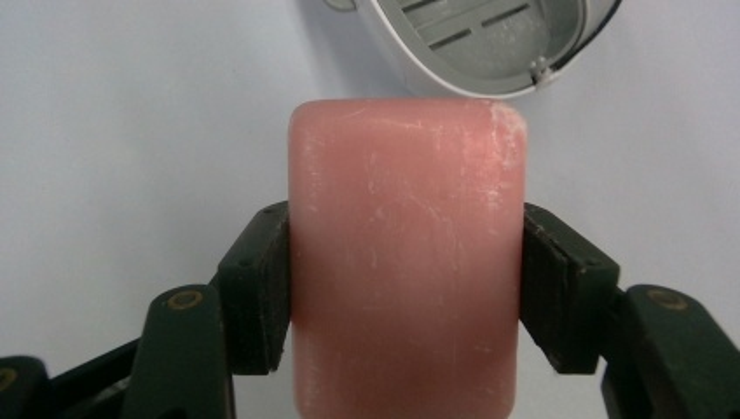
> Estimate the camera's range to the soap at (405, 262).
approx. 79 mm
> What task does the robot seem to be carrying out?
Moving a bar of soap
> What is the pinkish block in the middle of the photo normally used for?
It is normally used for washing hands or the body.
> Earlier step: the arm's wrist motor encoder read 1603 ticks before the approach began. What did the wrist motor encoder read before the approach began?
1603 ticks
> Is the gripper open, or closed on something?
Closed on an object
